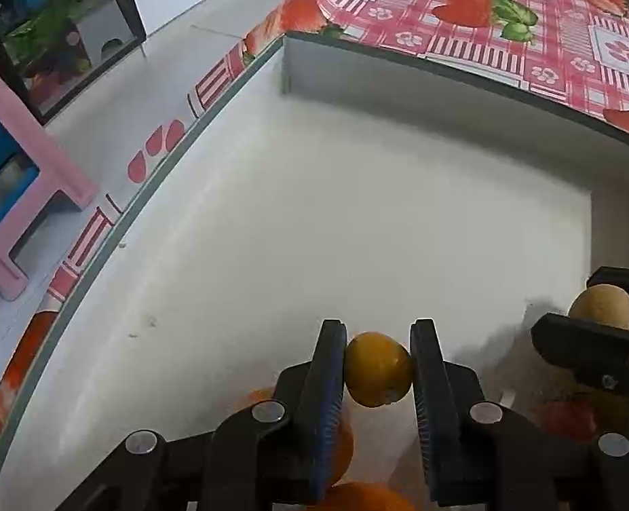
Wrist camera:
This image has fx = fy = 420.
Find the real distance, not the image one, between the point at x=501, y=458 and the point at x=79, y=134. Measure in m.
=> Approx. 1.312 m
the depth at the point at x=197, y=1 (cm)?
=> Approx. 130.1 cm
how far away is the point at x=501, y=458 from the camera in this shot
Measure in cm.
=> Approx. 6.2 cm
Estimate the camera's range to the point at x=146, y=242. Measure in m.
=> Approx. 0.162 m
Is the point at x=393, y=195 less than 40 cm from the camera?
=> Yep
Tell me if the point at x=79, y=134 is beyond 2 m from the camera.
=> Nope
